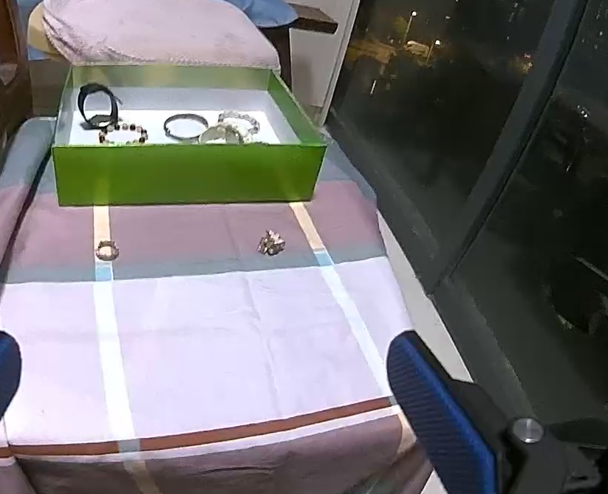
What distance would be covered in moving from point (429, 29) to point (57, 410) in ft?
3.92

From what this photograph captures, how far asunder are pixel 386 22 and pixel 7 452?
4.568 feet

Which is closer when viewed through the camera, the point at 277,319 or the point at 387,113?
the point at 277,319

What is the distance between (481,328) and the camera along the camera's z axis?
96.0 centimetres

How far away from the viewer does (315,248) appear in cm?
45.3

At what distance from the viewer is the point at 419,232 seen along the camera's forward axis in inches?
46.15

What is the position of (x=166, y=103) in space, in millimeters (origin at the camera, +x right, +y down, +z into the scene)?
(-181, -192, 566)

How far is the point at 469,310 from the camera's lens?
3.264 ft

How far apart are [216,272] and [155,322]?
0.08 metres

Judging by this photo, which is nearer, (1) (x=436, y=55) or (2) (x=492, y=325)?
(2) (x=492, y=325)

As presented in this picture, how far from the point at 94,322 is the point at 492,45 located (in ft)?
3.21

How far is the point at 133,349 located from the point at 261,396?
102 mm

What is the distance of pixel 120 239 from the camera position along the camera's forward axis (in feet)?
1.28

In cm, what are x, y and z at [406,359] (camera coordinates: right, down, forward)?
(2.6, 2.8, 10.8)

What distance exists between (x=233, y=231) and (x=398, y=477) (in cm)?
29.2

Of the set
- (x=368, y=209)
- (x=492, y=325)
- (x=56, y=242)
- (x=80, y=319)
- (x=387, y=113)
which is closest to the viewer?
(x=80, y=319)

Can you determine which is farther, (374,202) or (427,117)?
(427,117)

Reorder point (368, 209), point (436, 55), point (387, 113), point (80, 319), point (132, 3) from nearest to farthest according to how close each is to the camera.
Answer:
point (80, 319) → point (368, 209) → point (132, 3) → point (436, 55) → point (387, 113)

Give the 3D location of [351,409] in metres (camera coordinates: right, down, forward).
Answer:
(0.040, 0.124, 0.334)

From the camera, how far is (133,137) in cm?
51.3

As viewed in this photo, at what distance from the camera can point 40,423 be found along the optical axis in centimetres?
24.9

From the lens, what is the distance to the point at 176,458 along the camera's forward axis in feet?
0.91

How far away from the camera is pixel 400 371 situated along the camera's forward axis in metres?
0.11
